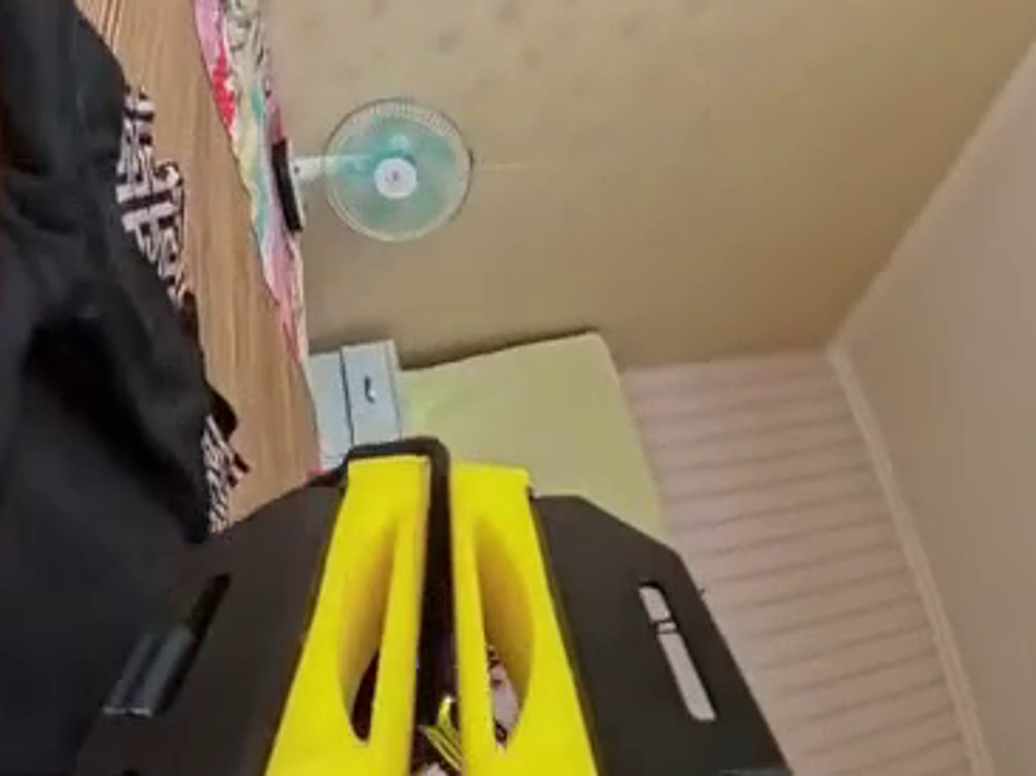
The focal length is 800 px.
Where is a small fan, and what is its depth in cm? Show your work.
Position in the image: (397, 174)
Opposite edges: (343, 119), (447, 223)
Size in the image = sqrt((447 - 343)**2 + (223 - 119)**2) = 147 px
Actual size ~ 36.9 cm
Distance = focal length * actual size / size in the image = 800 * 36.9 / 147 = 200.8 cm
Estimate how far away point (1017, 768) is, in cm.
263.2
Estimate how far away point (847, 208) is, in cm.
271.4
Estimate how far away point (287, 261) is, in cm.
184.6
